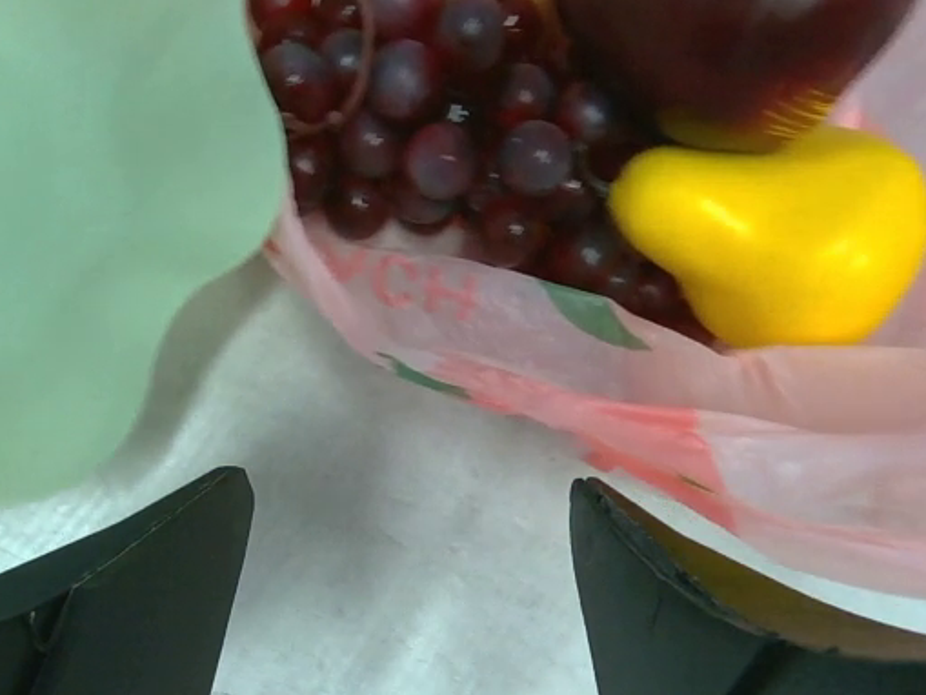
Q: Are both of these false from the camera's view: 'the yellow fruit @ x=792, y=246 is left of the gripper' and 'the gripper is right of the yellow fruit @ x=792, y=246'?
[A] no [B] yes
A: B
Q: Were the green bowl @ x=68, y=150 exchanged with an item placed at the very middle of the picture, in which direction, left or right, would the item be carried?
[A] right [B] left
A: B
